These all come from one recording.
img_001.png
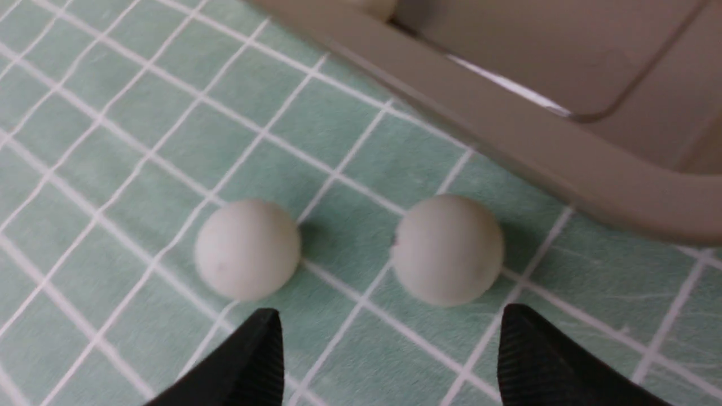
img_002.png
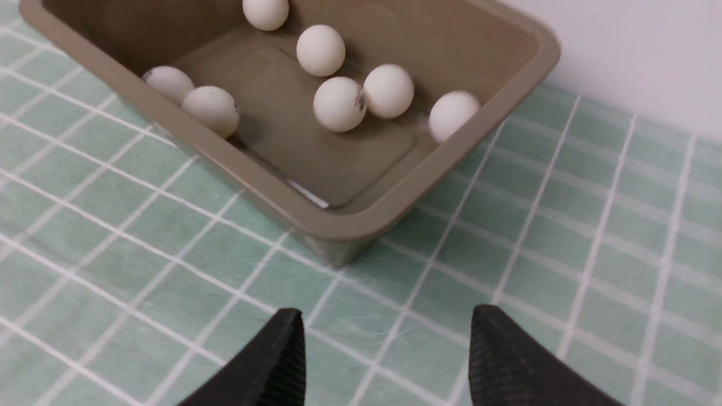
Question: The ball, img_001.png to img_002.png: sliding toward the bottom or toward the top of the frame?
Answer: toward the top

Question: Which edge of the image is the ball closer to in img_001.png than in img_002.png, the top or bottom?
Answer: bottom

